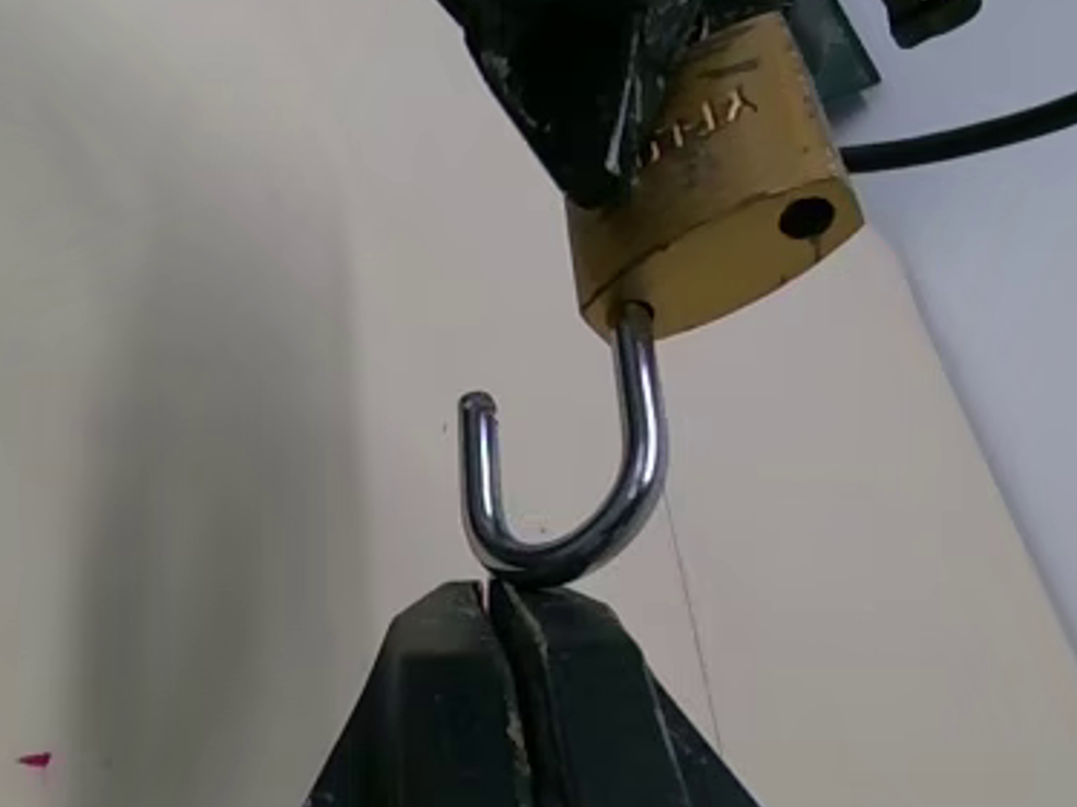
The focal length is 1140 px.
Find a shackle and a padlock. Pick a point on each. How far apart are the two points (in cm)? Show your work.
Shackle: at (643, 439), depth ≈ 9.7 cm
Padlock: at (715, 206), depth ≈ 10.1 cm
Gap across the image ≈ 2.2 cm
Depth gap = 10.1 - 9.7 = 0.4 cm
Straight-line distance = √(gap across the image² + depth gap²) = √(2.2² + 0.4²) = 2.2 cm
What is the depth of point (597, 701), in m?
0.071
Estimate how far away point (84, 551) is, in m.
0.218
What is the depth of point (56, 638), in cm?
20.4
